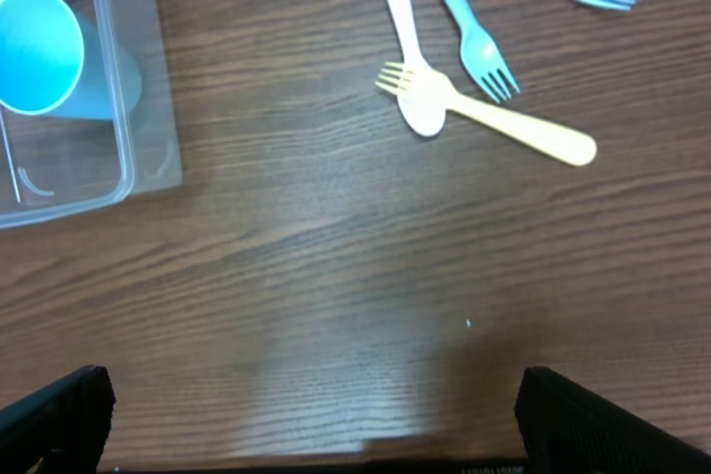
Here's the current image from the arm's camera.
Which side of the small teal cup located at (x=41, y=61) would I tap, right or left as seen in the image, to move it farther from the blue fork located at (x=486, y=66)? Right
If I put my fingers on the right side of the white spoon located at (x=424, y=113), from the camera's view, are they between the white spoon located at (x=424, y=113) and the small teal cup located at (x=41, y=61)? No
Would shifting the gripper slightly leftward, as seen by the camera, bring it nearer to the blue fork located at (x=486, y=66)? No
